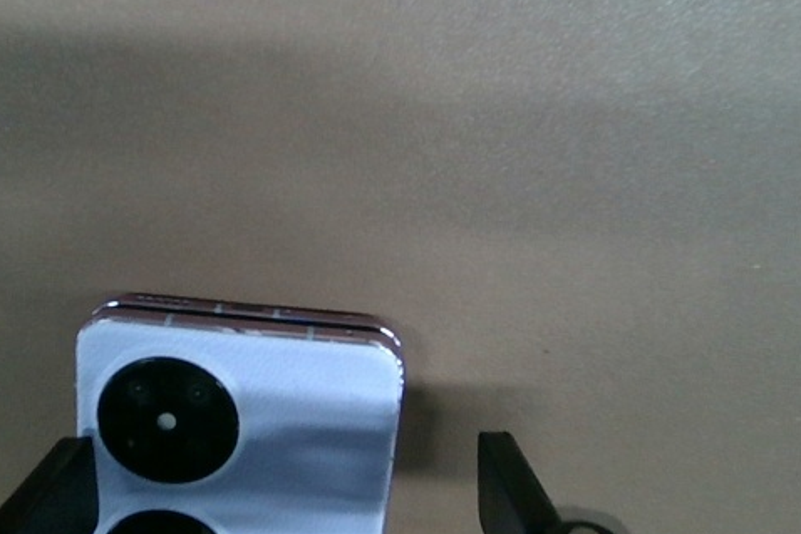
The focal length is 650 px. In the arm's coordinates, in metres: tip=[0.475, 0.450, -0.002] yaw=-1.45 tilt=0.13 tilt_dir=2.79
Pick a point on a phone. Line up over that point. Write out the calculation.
Phone: pixel (245, 374)
Spot straight below the gripper: (288, 446)
Error right in the image ≈ -0.006 m
Error up in the image ≈ 0.030 m
Image right, in the arm's axes = (cos(yaw), sin(yaw)) = (cos(-1.45), sin(-1.45)) = (0.121, -0.993)
Image up, in the arm's axes = (-sin(yaw), cos(yaw)) = (0.993, 0.121)
Move = error right × image right + error up × image up = -0.006 × (0.121, -0.993) + 0.030 × (0.993, 0.121) = (0.029, 0.010) m
Goal = tip + move = (0.475, 0.450) + (0.029, 0.010) = (0.504, 0.460) m
Distance to move = √(0.029² + 0.010²) = 0.031 m
Lined up before moving (within 0.02 m)? 0.031 ≥ 0.02, so no
